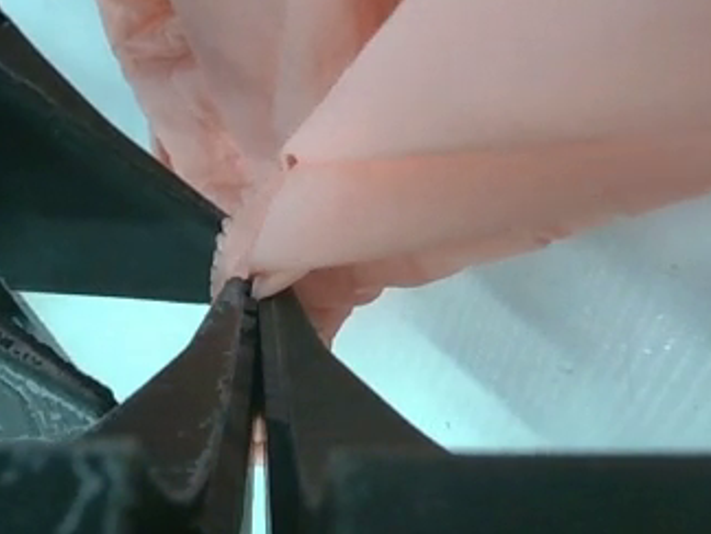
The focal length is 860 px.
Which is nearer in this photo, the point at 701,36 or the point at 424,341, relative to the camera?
the point at 701,36

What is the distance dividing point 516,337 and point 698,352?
0.044 metres

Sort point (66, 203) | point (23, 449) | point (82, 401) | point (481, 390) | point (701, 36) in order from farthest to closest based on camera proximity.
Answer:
point (481, 390) > point (66, 203) > point (701, 36) > point (82, 401) > point (23, 449)

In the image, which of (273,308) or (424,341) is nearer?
(273,308)

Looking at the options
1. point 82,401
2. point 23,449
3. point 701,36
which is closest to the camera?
point 23,449

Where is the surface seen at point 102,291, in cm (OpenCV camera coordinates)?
(-5.5, 0.5, 18.3)

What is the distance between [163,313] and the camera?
322 mm

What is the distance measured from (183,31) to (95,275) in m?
0.097

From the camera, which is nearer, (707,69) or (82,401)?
(82,401)

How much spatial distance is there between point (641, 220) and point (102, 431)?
0.464ft

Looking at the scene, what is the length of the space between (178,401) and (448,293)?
0.144 m

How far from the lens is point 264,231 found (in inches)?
5.41

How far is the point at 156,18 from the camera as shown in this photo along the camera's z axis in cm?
25.9

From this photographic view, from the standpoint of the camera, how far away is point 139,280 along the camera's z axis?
0.178 metres

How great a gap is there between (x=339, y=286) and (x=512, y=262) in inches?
3.09

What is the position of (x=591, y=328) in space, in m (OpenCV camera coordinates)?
(0.053, 0.014, 0.202)

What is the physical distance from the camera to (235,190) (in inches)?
10.13

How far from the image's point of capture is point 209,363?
0.337ft

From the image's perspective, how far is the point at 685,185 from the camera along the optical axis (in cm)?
17.0

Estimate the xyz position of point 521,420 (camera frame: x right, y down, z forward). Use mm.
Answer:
(40, 37, 218)

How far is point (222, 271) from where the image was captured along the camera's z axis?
0.484 feet

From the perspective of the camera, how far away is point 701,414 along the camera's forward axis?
0.188 m
